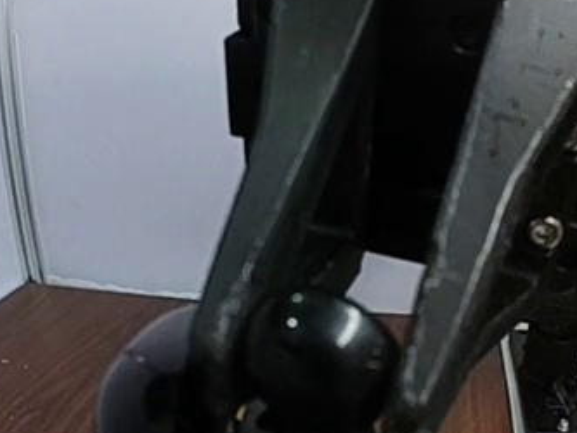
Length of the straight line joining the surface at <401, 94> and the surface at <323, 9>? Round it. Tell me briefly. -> Looks like 1 inch.
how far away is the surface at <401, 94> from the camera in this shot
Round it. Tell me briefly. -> Maybe 5 inches.
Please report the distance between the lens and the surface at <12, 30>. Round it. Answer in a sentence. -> I'd say 32 inches.
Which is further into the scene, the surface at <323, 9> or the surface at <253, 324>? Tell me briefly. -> Looks like the surface at <323, 9>.
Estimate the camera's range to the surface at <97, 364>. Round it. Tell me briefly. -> Approximately 25 inches.
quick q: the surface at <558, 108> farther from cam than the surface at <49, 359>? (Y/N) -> N
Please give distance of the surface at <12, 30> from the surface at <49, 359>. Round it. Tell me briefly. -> Straight line: 20 inches.
